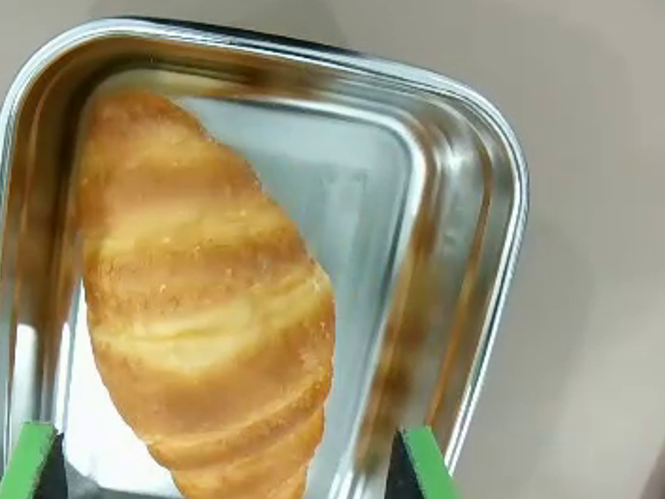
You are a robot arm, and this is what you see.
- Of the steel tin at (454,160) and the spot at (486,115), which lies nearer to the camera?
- the spot at (486,115)
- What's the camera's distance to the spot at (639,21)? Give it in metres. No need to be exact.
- about 0.21 m
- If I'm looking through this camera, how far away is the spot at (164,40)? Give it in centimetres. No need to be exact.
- about 14 cm
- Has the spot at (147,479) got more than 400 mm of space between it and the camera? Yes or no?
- no
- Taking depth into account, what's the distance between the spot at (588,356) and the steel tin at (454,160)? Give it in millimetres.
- about 103 mm
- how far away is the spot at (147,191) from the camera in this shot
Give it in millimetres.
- about 168 mm
